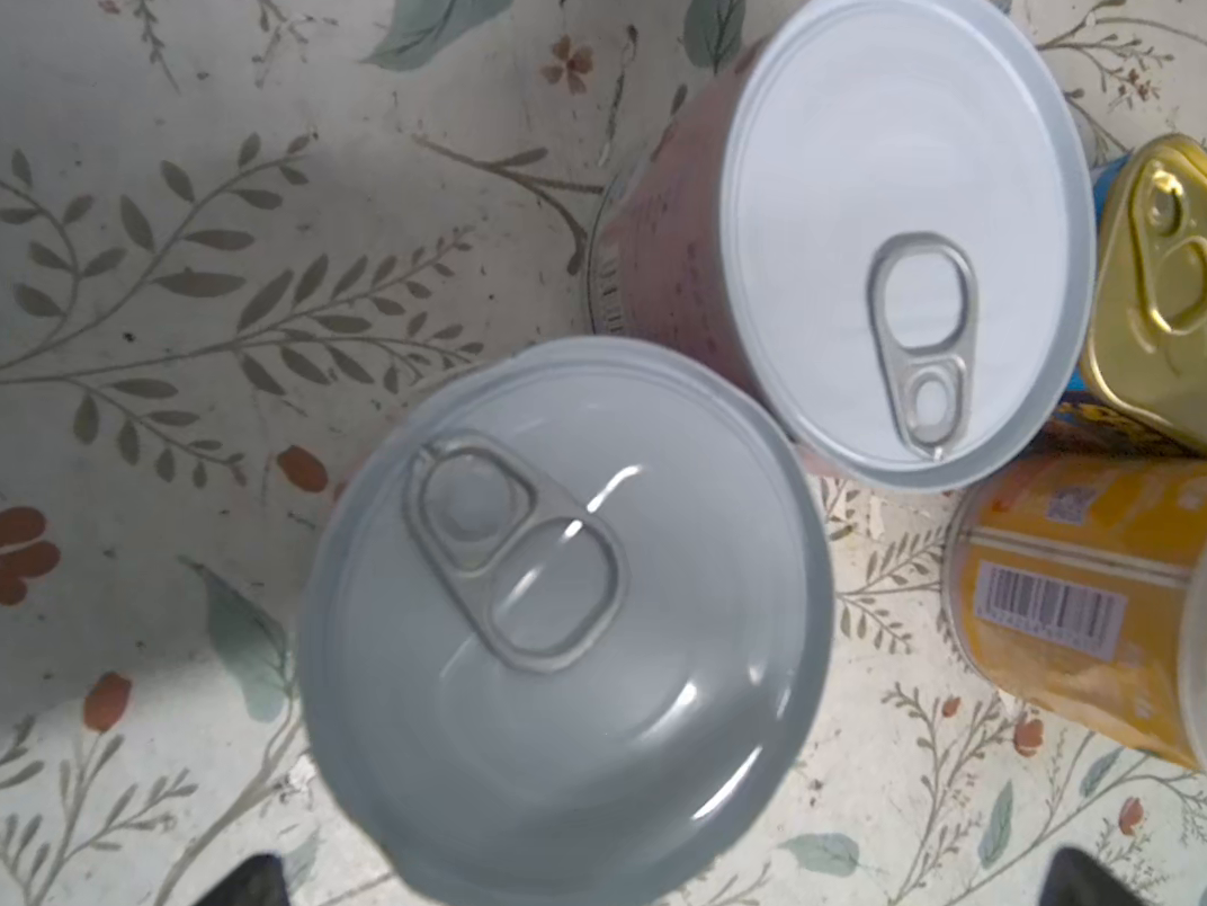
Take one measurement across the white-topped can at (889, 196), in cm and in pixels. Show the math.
True size ≈ 7.2 cm
Edges: (768, 406), (997, 10)
Apparent size = √((997 - 768)² + (406 - 10)²) = 457 px
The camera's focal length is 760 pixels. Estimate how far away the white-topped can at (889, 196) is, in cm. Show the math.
Depth = focal length · true size / apparent size = 760 · 7.2 / 457 = 12.0 cm
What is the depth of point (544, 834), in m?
0.104
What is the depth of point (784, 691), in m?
0.117
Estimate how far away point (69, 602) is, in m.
0.130
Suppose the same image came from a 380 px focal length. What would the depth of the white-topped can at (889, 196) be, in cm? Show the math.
Depth = focal length · true size / apparent size = 380 · 7.2 / 457 = 6.0 cm
